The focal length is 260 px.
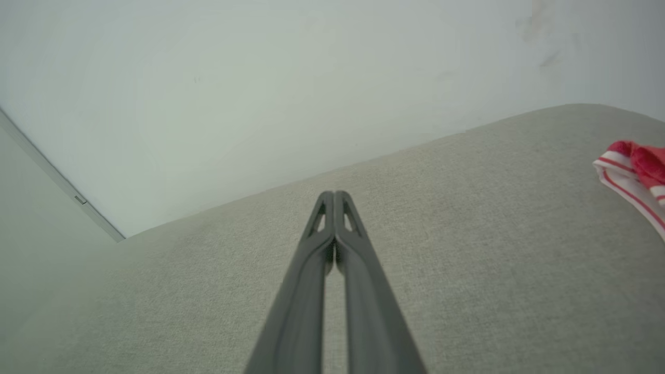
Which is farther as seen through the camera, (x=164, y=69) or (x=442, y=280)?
(x=164, y=69)

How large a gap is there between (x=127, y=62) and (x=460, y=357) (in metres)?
0.843

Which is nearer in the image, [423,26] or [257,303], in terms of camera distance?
[257,303]

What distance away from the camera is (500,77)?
0.535m

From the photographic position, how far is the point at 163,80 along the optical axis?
0.621 meters

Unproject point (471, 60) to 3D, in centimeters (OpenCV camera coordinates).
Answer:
(29.4, -25.7, 52.5)

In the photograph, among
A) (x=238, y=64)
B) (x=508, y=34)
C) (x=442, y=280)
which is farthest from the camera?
(x=238, y=64)

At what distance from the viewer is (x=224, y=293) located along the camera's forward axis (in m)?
0.294

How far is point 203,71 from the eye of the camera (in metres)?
0.601

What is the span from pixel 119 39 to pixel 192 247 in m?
0.549

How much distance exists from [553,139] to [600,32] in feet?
1.233

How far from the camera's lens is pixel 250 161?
0.708 meters

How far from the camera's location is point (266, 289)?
27.5cm

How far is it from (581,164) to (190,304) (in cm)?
46.9

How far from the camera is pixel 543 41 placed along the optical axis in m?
0.491

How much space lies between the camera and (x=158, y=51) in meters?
0.588

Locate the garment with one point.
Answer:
(634, 165)

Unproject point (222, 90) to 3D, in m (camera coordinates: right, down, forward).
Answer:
(-0.265, -0.226, 0.617)
